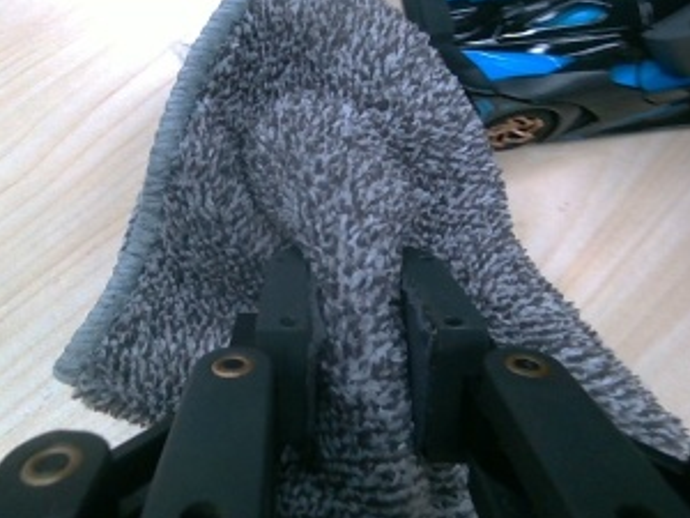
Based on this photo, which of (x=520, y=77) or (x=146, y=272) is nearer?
(x=146, y=272)

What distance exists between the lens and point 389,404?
8.0 centimetres

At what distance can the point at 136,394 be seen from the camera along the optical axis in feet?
0.307

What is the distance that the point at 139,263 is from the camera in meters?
0.099

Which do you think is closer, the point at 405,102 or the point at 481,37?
the point at 405,102

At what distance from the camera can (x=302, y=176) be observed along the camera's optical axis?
9.4 centimetres

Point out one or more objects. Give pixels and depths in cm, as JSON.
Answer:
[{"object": "grey terry cloth", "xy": [332, 150], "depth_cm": 9.6}]

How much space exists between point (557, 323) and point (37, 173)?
163 millimetres

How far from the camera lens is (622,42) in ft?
0.485

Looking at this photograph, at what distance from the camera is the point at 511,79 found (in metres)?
0.144

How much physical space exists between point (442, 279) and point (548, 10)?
0.109 metres

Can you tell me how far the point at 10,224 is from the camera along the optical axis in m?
0.155

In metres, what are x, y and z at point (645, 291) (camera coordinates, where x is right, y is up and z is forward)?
(0.087, -0.009, 0.153)

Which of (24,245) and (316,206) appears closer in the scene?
(316,206)

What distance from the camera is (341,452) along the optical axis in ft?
0.260

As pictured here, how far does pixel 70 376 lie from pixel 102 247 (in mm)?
69

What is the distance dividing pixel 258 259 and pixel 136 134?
9.3 centimetres

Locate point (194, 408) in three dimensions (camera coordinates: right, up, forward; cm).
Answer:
(-1.8, -1.8, 5.9)
